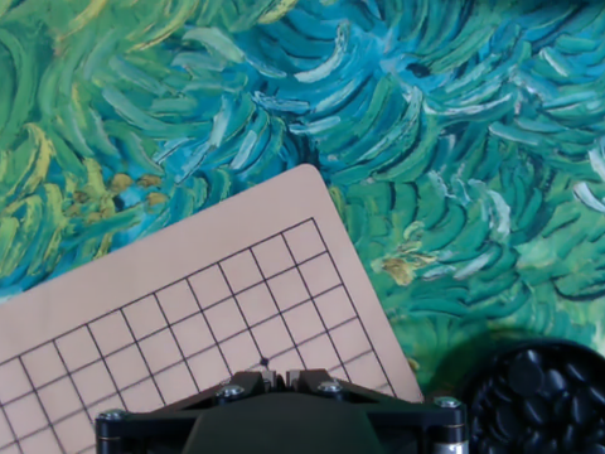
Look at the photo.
The spot at pixel (86, 237) lies at roughly 35.5cm from the camera.
The picture puts the spot at pixel (446, 97) at a depth of 38.1cm.
From the viewpoint of this photo, the spot at pixel (552, 144) is 38.7cm away.
